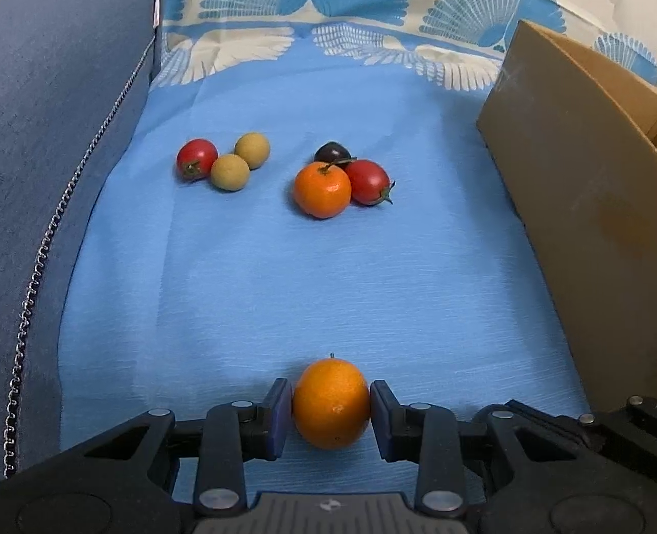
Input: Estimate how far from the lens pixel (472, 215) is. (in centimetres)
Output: 28.7
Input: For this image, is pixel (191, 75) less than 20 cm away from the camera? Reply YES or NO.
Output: NO
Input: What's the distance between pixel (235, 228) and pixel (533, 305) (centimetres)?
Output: 21.4
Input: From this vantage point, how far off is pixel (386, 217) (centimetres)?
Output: 27.0
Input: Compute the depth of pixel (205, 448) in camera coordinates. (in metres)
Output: 0.074
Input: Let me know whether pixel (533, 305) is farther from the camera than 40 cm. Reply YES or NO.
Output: NO
